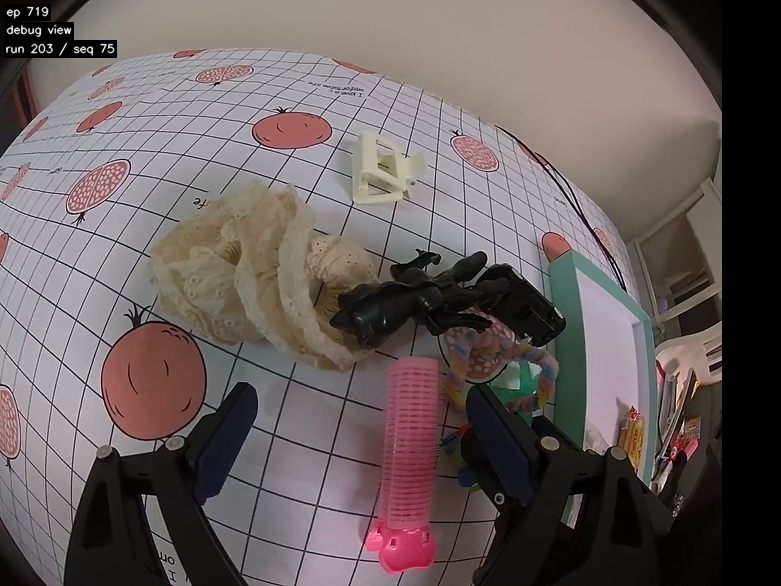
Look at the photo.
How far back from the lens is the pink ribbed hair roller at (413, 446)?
Approx. 0.108 m
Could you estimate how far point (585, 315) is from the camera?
Approx. 0.202 m
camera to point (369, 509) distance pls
Approx. 0.113 m
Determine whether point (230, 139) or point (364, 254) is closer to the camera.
Point (364, 254)
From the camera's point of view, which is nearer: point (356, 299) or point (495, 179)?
Point (356, 299)
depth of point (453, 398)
Approx. 0.139 m
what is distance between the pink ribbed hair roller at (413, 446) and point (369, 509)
Approx. 0.045 m
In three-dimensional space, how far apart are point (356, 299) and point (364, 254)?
Approx. 0.037 m
